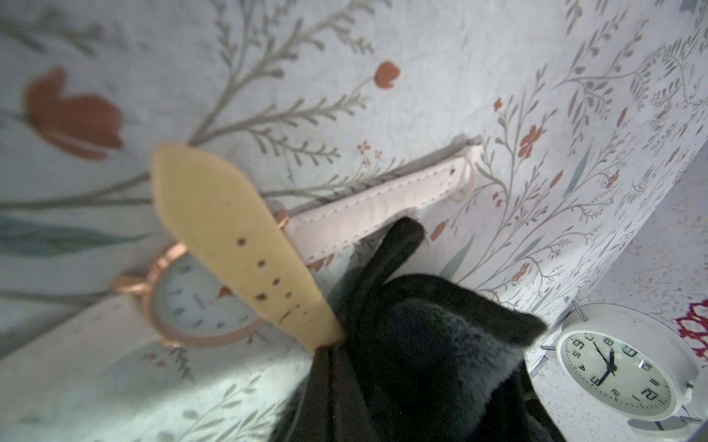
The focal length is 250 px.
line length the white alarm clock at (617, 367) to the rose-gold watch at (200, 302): 52.0 cm
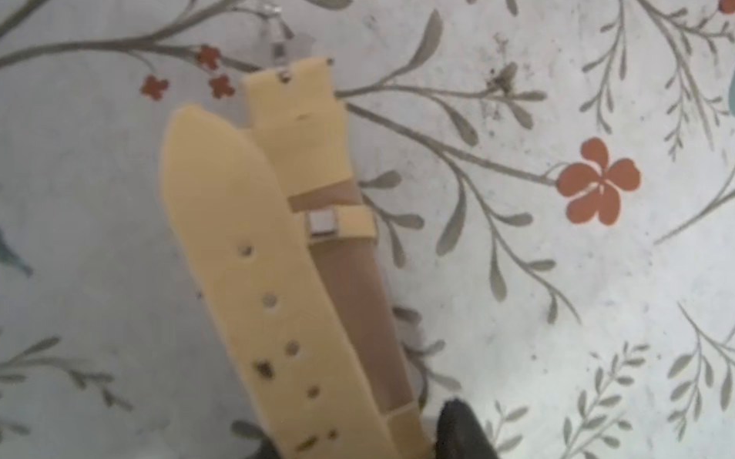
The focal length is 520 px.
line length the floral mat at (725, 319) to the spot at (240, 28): 13.1 cm
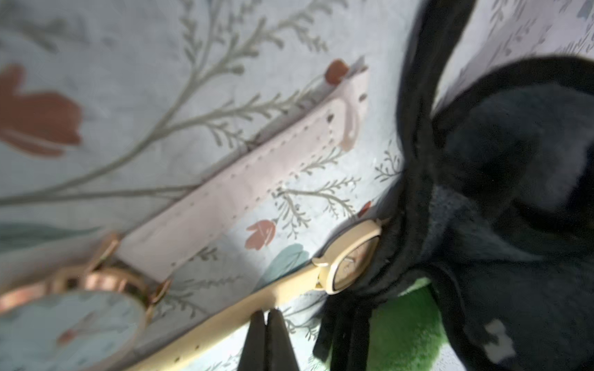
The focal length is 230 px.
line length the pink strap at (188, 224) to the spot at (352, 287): 9.7 cm
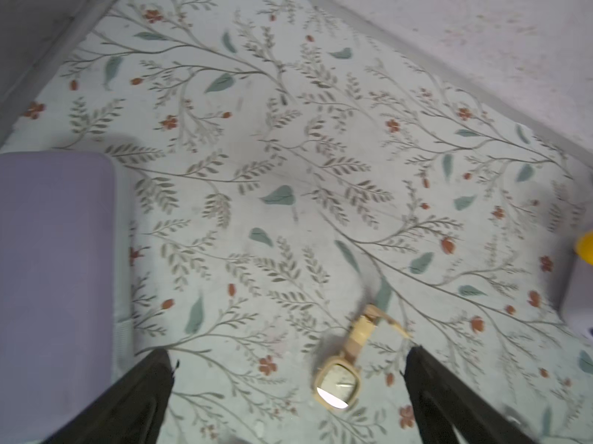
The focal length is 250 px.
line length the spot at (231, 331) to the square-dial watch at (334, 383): 9.2 cm
